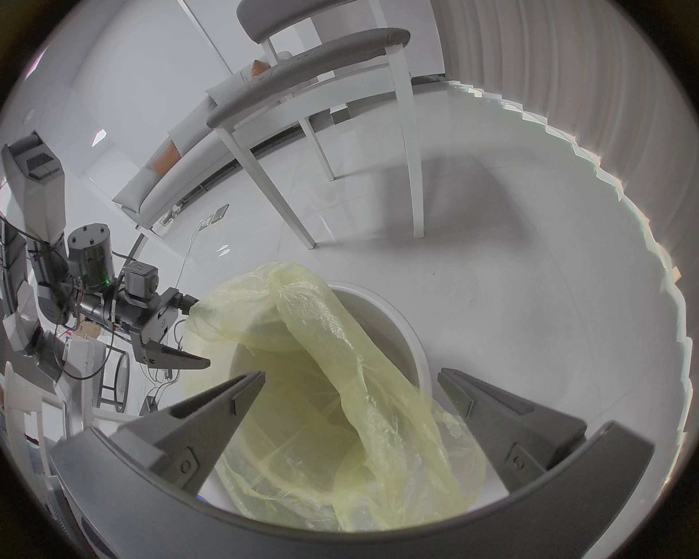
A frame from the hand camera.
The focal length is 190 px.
how far is the spot at 325,216 from the spot at 491,346 in real life
In meters, please. Answer: 0.617 m
From this vantage point, how far off is the spot at 324,232? In meters, please. Answer: 0.612 m
How far is the spot at 308,148 located from the spot at 324,232? In meters, please. Answer: 0.865 m
Between the spot at 470,335 and the spot at 267,159, how far is it? In meters, please. Answer: 1.658 m
By how much does the camera's distance to the spot at 308,148 exceed its distance to the spot at 491,346? In meters, please. Answer: 0.765 m
Quick one: depth of the spot at 325,216? In meters, please. Answer: 0.650 m
Is the spot at 470,335 or the spot at 267,159 the nearer one? Answer: The spot at 470,335
